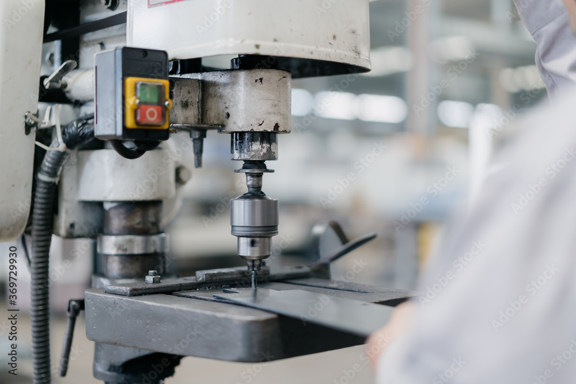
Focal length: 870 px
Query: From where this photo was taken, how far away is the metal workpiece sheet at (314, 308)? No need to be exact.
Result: 84 centimeters.
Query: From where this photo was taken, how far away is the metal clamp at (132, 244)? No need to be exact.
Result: 106 centimeters.
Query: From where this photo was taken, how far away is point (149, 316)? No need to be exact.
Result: 88 centimeters.
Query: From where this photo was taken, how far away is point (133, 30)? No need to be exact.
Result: 96 centimeters.
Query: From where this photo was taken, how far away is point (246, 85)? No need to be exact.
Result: 93 centimeters.
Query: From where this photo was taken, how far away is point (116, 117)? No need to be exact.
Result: 88 centimeters.
